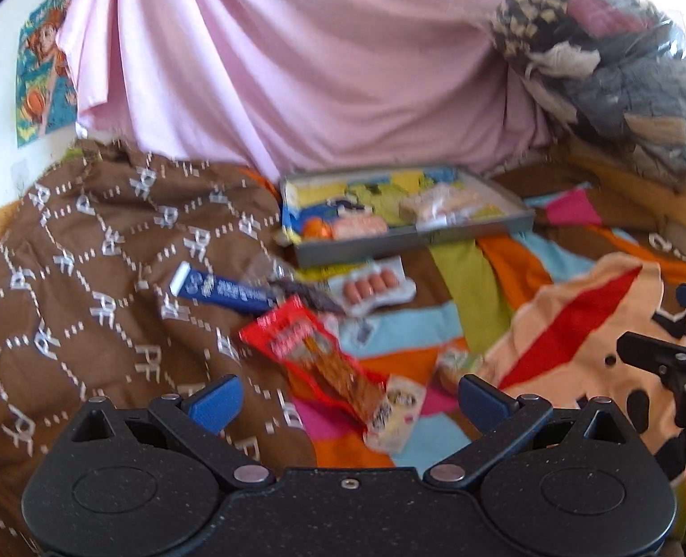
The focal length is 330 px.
Ranking the sausage pack @ (x=373, y=285) and the blue bar @ (x=226, y=292) by depth, the farther comes out as the sausage pack.
The red snack bag @ (x=311, y=351) appears at a camera distance of 11.6 inches.
The small white pack @ (x=396, y=418) is at a depth of 10.5 inches.
The depth of the pink sheet @ (x=302, y=78) is 20.6 inches.
A straight line from the dark wrapper @ (x=308, y=297) to the pink sheet @ (x=302, y=78) would be 16.7 inches long.
Along the camera's viewing axis, point (x=198, y=131) is 19.8 inches out.
The red snack bag @ (x=311, y=351) and point (x=308, y=154) sit about 15.2 inches from each other.
